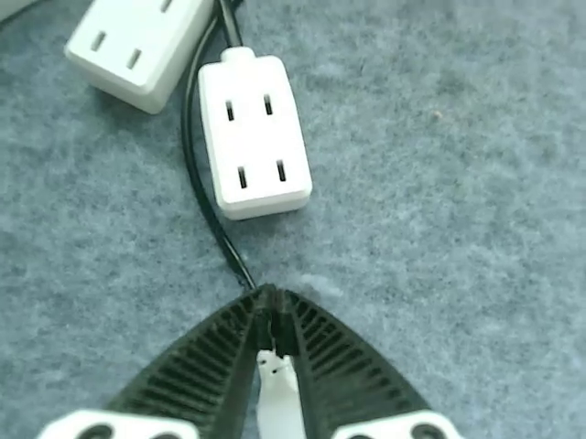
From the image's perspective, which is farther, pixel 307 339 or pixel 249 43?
pixel 249 43

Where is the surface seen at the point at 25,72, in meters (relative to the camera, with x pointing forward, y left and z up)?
(0.147, 0.099, 0.053)

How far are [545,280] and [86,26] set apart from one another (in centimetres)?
17.3

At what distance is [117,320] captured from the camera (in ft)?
0.442

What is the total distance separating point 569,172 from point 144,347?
0.160m

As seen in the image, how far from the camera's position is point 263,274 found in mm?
140

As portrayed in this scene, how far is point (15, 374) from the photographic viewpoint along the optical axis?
13.0 cm

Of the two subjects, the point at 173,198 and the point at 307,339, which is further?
the point at 173,198

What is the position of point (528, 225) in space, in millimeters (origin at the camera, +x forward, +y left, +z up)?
(146, -79, -2)

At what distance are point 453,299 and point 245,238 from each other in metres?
0.074

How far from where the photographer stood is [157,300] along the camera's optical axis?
0.447 feet

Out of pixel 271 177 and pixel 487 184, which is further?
pixel 487 184

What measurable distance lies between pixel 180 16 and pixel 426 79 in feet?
0.291

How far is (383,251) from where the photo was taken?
0.469 feet

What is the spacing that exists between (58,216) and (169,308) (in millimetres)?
49

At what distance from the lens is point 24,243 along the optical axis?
0.137m

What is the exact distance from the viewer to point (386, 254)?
0.143m

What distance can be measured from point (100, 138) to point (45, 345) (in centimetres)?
7.1

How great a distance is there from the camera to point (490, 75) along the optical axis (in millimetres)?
156

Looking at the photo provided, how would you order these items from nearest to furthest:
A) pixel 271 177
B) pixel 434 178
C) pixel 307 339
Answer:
pixel 307 339, pixel 271 177, pixel 434 178

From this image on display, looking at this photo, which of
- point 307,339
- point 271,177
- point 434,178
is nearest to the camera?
point 307,339

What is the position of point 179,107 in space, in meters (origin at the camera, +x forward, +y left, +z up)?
(0.148, 0.044, 0.040)

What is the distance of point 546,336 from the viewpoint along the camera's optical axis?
5.53 inches
